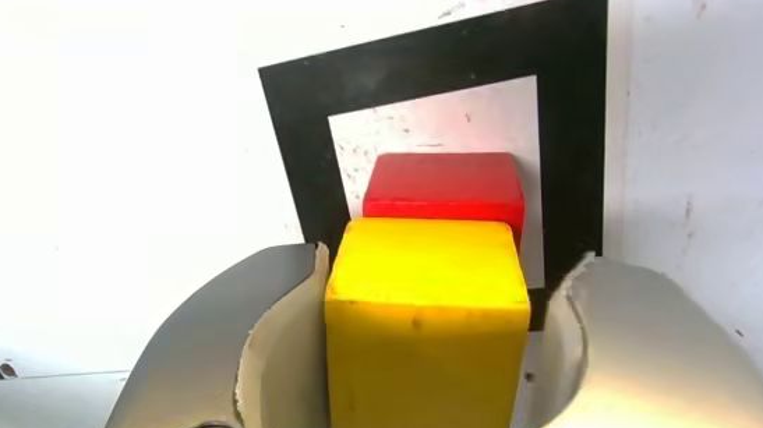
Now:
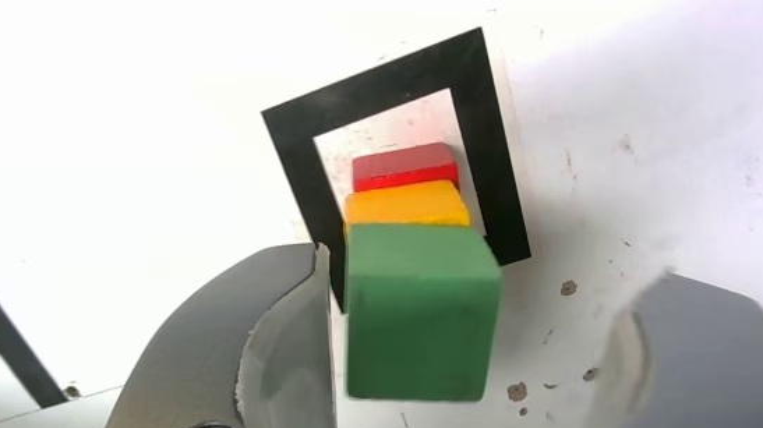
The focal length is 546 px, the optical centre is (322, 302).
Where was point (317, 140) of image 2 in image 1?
[332, 120]
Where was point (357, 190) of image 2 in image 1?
[370, 211]
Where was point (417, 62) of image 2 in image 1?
[496, 28]
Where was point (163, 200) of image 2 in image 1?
[120, 167]
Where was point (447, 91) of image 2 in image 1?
[531, 79]
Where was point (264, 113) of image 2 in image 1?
[262, 71]
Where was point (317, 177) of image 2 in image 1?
[326, 172]
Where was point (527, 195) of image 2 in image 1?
[615, 246]
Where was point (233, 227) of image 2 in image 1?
[208, 218]
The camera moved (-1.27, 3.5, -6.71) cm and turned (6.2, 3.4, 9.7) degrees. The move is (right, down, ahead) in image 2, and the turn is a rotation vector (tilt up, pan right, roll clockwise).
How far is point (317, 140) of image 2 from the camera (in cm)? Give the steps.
In image 1: (332, 120)
Lens distortion: small
With the camera's turn undone = (332, 120) rotated by (-6.2, -3.4, -9.7) degrees = (275, 187)
Parallax in y = 187 - 140 = 47 px
Pixels from centre = 187 - 302 = -115 px
Depth = (focal length * move down - pixels from centre * move ahead) / parallax = (546 * 3.5 - (-115) * (-6.71)) / 47 = (1911 - 771.65) / 47 = 1139.35 / 47 = 24.2 cm
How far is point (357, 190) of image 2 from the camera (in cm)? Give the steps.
In image 1: (370, 211)
Lens distortion: small
With the camera's turn undone = (370, 211) rotated by (-6.2, -3.4, -9.7) degrees = (326, 267)
Parallax in y = 267 - 190 = 77 px
Pixels from centre = 267 - 302 = -35 px
Depth = (focal length * move down - pixels from centre * move ahead) / parallax = (546 * 3.5 - (-35) * (-6.71)) / 77 = (1911 - 234.85) / 77 = 1676.15 / 77 = 21.8 cm
